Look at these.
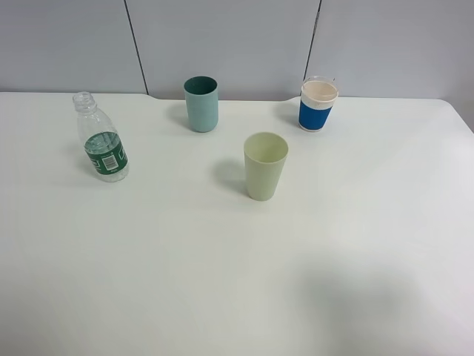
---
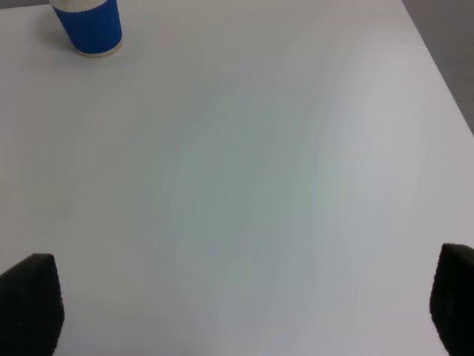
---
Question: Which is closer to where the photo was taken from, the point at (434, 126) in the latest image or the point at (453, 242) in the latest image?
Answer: the point at (453, 242) in the latest image

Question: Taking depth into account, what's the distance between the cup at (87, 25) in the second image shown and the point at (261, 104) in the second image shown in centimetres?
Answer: 20.1 centimetres

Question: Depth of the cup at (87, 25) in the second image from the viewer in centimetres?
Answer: 47.0 centimetres

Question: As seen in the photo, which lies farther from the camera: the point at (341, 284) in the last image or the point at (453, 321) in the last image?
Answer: the point at (341, 284) in the last image

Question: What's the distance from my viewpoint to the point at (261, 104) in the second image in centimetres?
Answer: 45.5 centimetres

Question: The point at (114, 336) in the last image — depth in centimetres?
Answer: 31.5 centimetres

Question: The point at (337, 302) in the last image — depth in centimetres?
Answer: 32.2 centimetres

